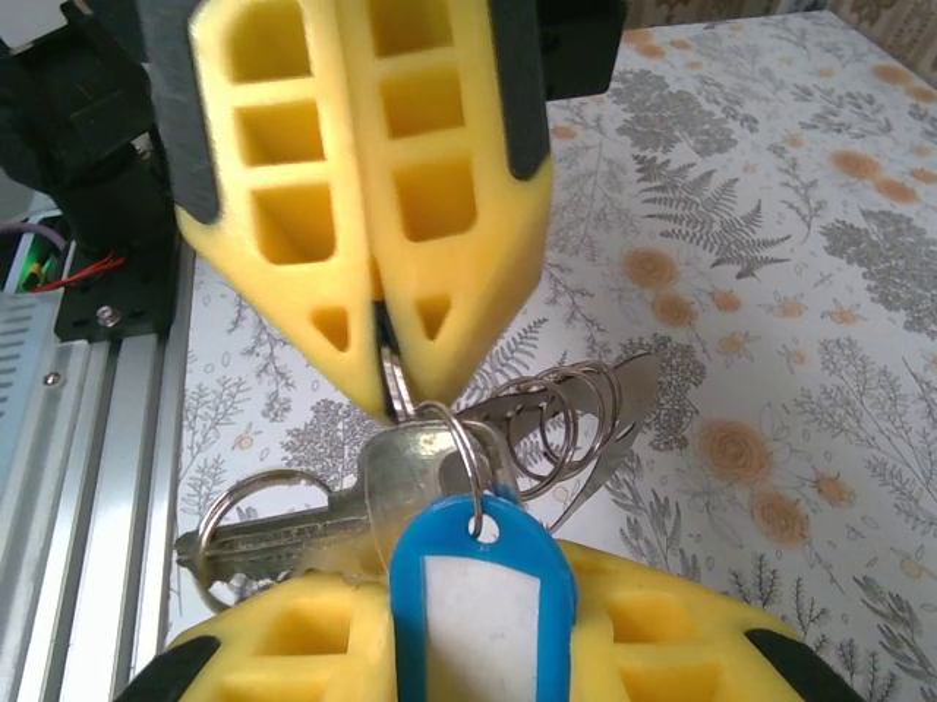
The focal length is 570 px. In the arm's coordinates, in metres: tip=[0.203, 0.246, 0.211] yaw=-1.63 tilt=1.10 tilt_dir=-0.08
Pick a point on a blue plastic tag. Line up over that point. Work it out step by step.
Blue plastic tag: at (513, 584)
Where the gripper would land: (480, 568)
Offset right in the picture ≈ 0.003 m
Offset up in the picture ≈ -0.010 m
Picture right, in the arm's axes = (cos(yaw), sin(yaw)) = (cos(-1.63), sin(-1.63)) = (-0.059, -0.998)
Picture up, in the arm's axes = (-sin(yaw), cos(yaw)) = (0.998, -0.059)
Move = offset right × picture right + offset up × picture up = 0.003 × (-0.059, -0.998) + (-0.010) × (0.998, -0.059) = (-0.010, -0.002) m
Goal = tip + move = (0.203, 0.246) + (-0.010, -0.002) = (0.193, 0.244) m
Length of the move = √((-0.010)² + (-0.002)²) = 0.010 m
Lined up already (within 0.02 m)? 0.010 < 0.02, so yes
